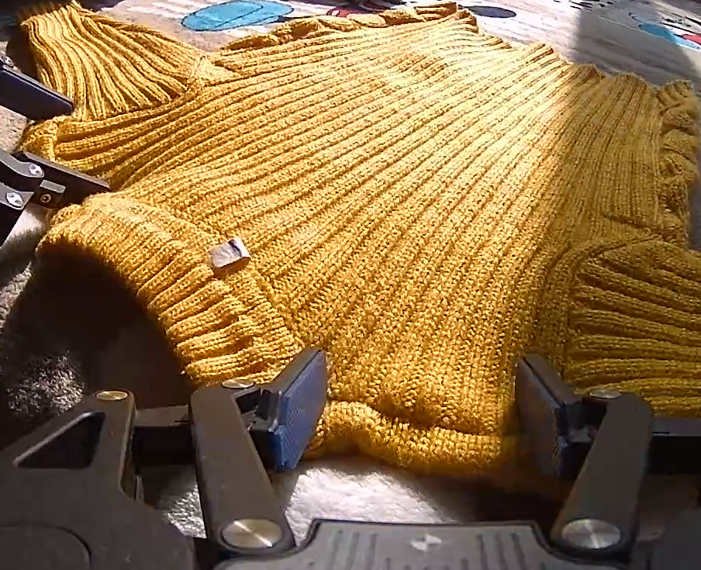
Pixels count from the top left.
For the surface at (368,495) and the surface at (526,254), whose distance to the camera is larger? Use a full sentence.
Of the surface at (368,495) and the surface at (526,254), the one with the larger depth is the surface at (526,254).

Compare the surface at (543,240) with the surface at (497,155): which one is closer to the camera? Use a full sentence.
Between the surface at (543,240) and the surface at (497,155), the one more in the foreground is the surface at (543,240).

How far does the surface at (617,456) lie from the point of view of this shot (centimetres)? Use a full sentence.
From the lens, the surface at (617,456) is about 7.3 cm away.

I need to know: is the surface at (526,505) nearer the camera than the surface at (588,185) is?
Yes

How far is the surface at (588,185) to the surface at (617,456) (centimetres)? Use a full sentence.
The vector from the surface at (588,185) to the surface at (617,456) has a length of 19.3 cm.

